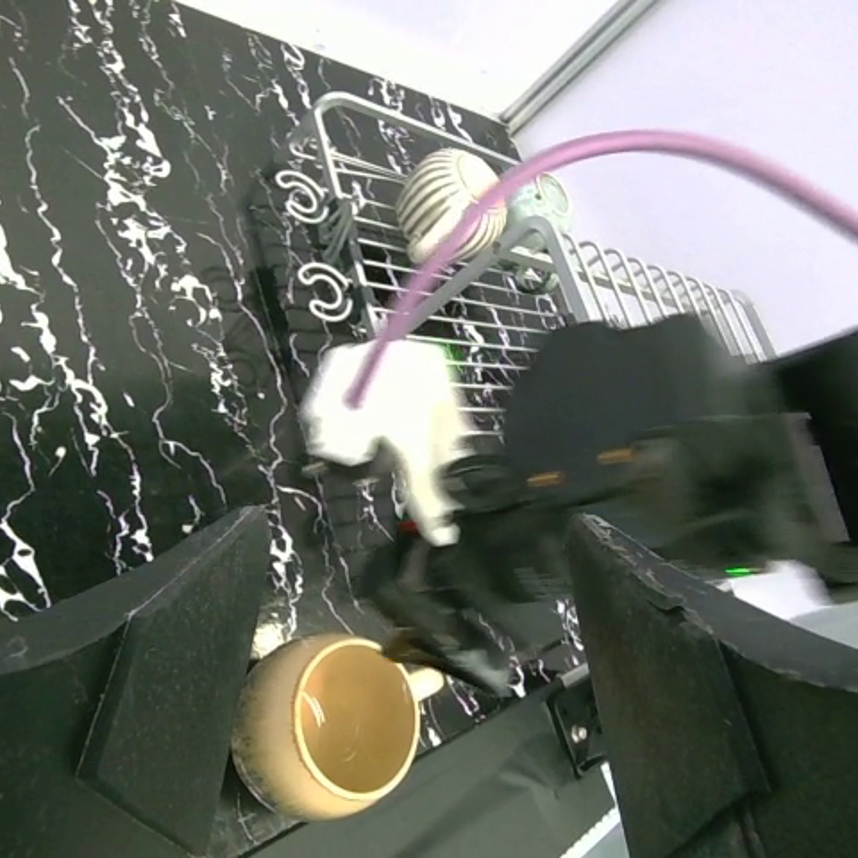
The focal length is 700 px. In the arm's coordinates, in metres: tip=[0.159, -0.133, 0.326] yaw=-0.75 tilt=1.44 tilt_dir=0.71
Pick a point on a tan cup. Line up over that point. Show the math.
Tan cup: pixel (326, 731)
Spot straight below the gripper: (37, 710)
Offset right in the picture ≈ 0.162 m
Offset up in the picture ≈ 0.002 m
Picture right, in the arm's axes = (cos(yaw), sin(yaw)) = (cos(-0.75), sin(-0.75)) = (0.732, -0.682)
Picture up, in the arm's axes = (-sin(yaw), cos(yaw)) = (0.682, 0.732)
Move = offset right × picture right + offset up × picture up = 0.162 × (0.732, -0.682) + 0.002 × (0.682, 0.732) = (0.120, -0.109) m
New position = tip + move = (0.159, -0.133) + (0.120, -0.109) = (0.279, -0.242) m
Distance to move = √(0.120² + (-0.109)²) = 0.162 m
Lined up already (within 0.02 m)? 0.162 ≥ 0.02, so no
